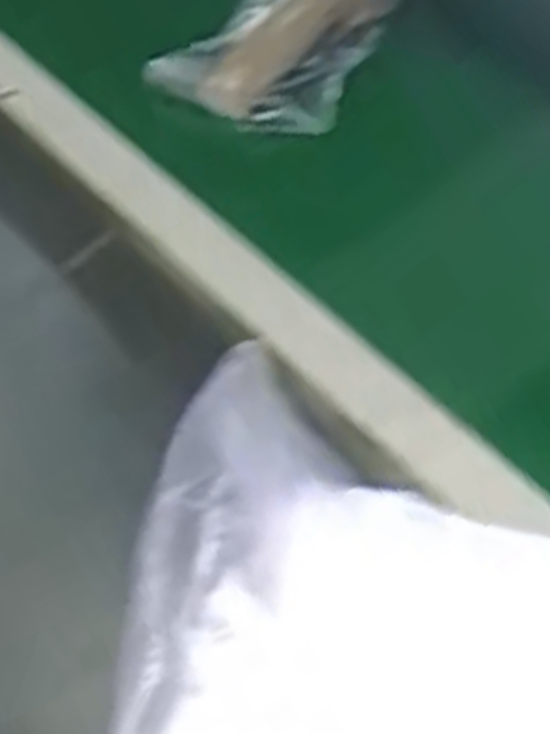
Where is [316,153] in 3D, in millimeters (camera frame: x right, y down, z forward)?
(24, -121, 673)

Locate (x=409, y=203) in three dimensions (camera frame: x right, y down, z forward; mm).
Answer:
(78, -94, 683)

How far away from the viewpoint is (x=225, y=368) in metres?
0.46

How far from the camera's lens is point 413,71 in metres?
0.69

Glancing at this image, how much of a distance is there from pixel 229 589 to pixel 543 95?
15.45 inches

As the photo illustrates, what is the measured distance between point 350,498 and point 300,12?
315 millimetres

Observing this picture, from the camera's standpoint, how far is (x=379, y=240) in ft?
2.27

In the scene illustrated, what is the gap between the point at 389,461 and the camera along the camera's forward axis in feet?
1.73

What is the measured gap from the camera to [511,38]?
0.70m

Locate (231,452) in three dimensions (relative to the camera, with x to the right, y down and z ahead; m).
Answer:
(-0.016, 0.033, 0.464)

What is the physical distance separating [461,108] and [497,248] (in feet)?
0.31

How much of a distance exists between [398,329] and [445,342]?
4.3 cm

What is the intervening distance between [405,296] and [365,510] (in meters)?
0.27

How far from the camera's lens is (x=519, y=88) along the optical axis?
704mm

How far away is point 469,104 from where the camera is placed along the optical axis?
0.70 m

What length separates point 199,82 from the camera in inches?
26.93

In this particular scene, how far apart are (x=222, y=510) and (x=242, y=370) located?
0.177 feet

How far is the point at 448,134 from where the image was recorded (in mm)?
690
